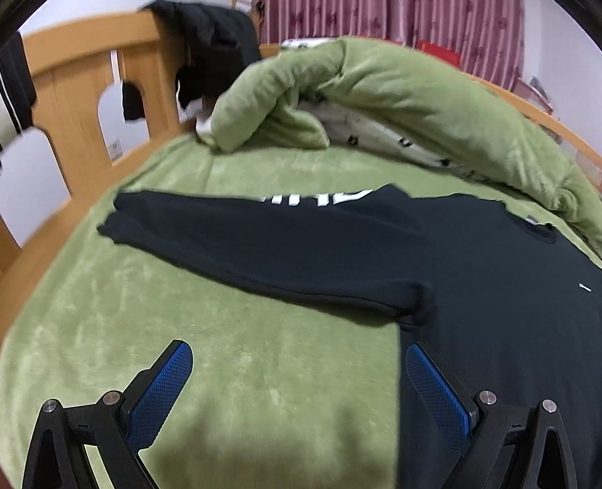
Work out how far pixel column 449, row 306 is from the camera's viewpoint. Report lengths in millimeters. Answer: 212 mm
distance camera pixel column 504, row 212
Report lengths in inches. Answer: 14.7 in
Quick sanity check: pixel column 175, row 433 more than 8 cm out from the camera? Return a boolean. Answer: True
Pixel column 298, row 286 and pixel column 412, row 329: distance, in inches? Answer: 4.6 in
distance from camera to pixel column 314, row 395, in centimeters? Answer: 17.5 cm
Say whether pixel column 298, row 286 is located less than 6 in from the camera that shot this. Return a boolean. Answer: False
